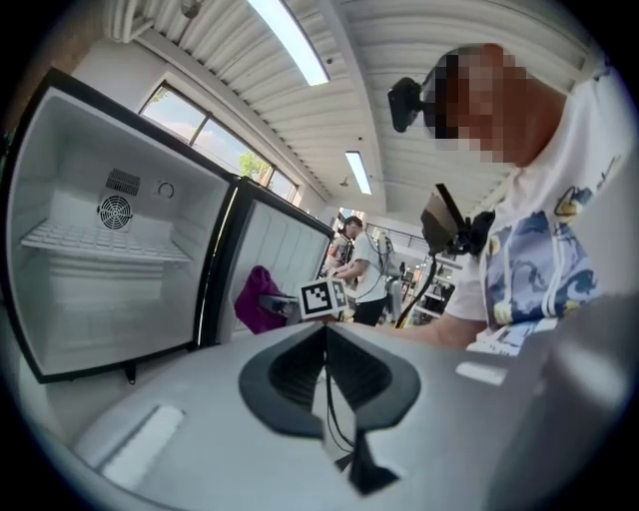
how far away is the surface at (439, 147) from the surface at (303, 308)
Measure in meters. Round it. Format: JSON
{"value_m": 2.3}
As seen in the photo, which lies farther from the camera: the surface at (439, 147) or the surface at (289, 169)? Format: JSON
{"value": "surface at (289, 169)"}
the depth at the surface at (223, 195) (meters)? Round it. Format: JSON
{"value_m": 0.3}
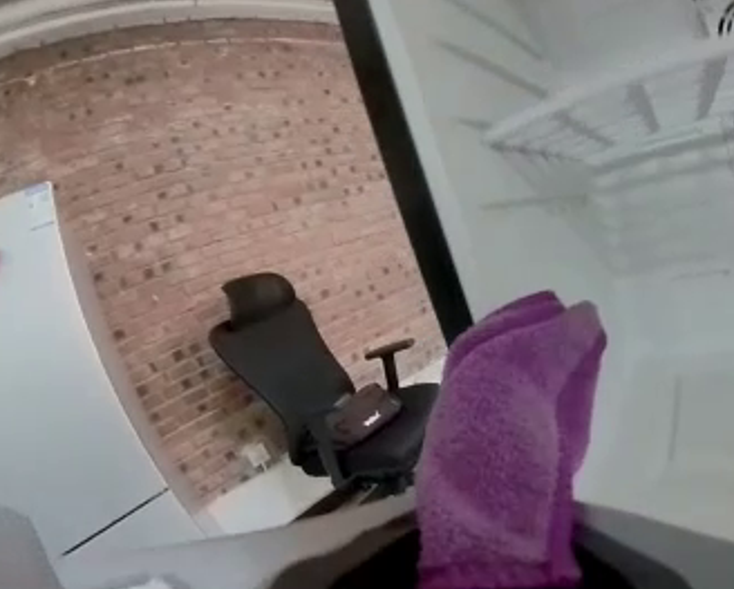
how far away is the surface at (289, 493) from the cloth located at (511, 433)
Measure in meters. Round it. Format: JSON
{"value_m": 1.7}
As seen in the photo, which lies farther from the camera: the surface at (439, 278) or the cloth located at (511, 433)? Format: JSON
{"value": "surface at (439, 278)"}
the depth at the surface at (242, 108) (meters)? Round it. Format: JSON
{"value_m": 1.6}
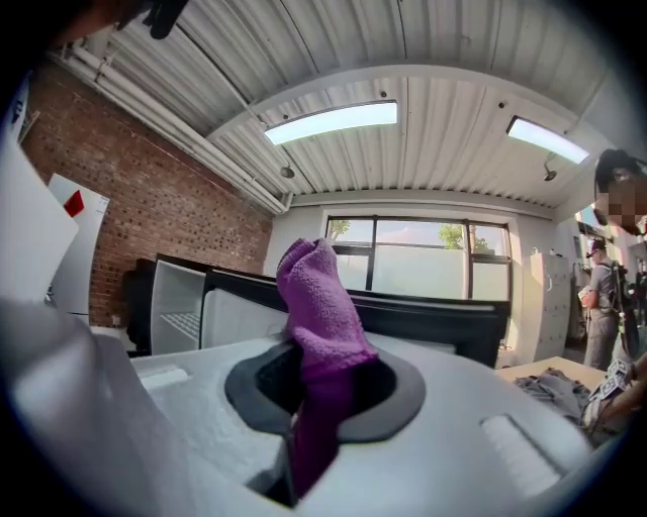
how far away is the surface at (228, 254) from the cloth located at (317, 302)
Measure in meters. Round it. Format: JSON
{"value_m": 2.6}
As seen in the photo, which lies farther from the camera: the cloth located at (317, 302) or the surface at (468, 246)? Format: JSON
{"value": "surface at (468, 246)"}
the depth at the surface at (308, 228) (meters)? Round it. Format: JSON
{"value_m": 2.8}
